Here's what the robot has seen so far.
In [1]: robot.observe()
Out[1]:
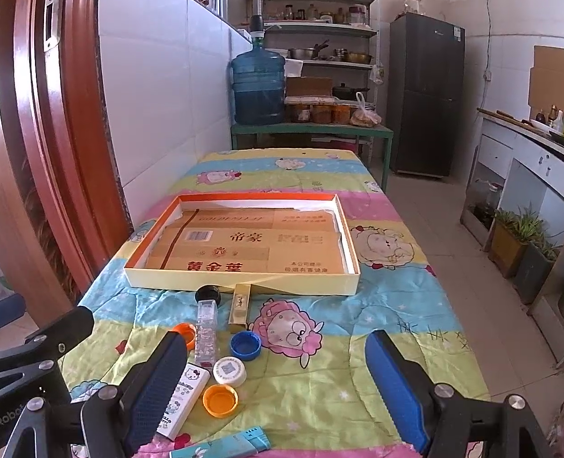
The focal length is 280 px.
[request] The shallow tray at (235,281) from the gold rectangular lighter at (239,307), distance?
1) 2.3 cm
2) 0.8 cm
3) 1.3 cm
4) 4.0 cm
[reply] 4
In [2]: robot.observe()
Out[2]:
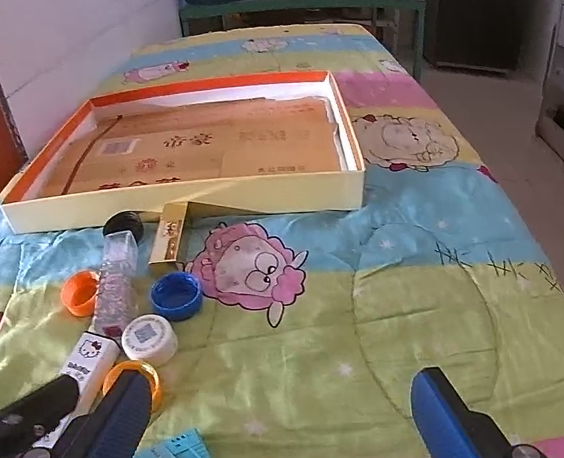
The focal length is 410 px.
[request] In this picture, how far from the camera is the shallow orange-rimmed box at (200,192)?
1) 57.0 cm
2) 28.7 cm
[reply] 2
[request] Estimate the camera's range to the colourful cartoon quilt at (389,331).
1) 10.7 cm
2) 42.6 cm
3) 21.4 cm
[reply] 3
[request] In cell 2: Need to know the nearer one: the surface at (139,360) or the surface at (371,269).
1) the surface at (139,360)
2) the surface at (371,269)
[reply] 1
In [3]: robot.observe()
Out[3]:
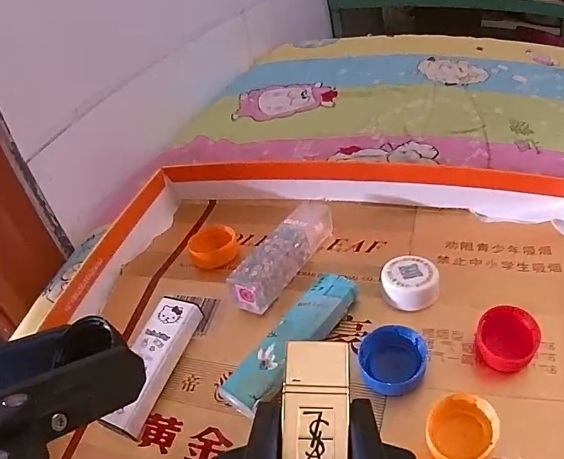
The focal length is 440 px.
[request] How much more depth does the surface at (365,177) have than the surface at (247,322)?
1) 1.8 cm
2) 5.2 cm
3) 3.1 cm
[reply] 2
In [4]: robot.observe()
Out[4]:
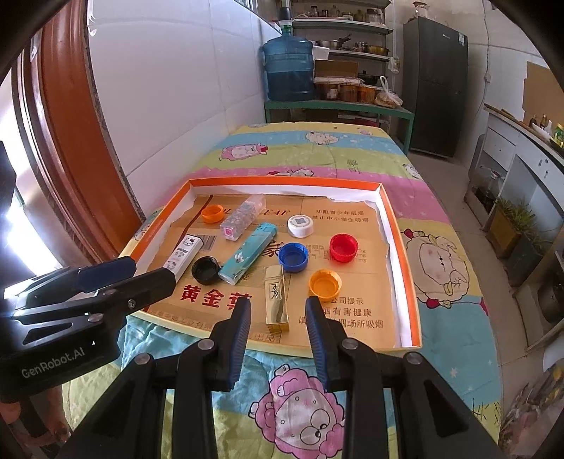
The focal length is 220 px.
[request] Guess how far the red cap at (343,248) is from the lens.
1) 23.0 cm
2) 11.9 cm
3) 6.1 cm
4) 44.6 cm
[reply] 1
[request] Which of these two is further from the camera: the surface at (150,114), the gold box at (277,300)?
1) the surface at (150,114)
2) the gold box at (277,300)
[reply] 1
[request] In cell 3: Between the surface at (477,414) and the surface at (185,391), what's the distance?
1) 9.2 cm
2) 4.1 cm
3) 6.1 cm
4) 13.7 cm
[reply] 4
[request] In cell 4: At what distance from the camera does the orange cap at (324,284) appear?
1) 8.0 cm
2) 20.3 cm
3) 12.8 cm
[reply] 2
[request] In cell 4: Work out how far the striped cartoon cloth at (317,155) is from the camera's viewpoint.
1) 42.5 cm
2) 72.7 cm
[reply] 1
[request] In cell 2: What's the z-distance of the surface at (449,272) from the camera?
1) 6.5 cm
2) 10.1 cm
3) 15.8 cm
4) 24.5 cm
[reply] 4
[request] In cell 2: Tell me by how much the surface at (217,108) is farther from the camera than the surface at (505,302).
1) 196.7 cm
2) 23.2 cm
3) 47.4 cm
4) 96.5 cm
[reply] 2
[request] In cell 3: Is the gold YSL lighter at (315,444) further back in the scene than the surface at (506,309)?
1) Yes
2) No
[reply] 2
